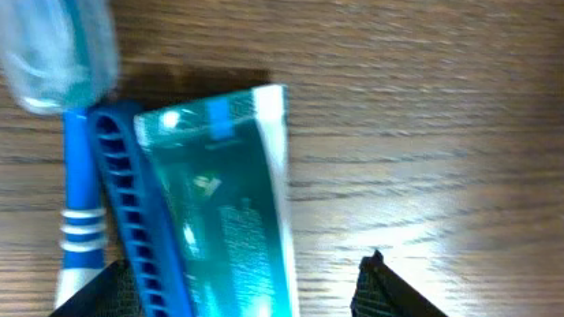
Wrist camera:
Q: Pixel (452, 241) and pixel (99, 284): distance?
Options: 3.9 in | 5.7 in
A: 3.9 in
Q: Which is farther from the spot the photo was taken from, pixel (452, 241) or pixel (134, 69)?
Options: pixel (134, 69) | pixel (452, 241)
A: pixel (452, 241)
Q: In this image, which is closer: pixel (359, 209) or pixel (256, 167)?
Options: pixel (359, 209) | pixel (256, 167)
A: pixel (256, 167)
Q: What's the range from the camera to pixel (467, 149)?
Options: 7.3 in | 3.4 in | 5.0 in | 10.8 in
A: 5.0 in
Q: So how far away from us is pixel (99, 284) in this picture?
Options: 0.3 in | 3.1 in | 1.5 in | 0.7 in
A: 3.1 in
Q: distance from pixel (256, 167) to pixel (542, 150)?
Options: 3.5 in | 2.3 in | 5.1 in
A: 3.5 in
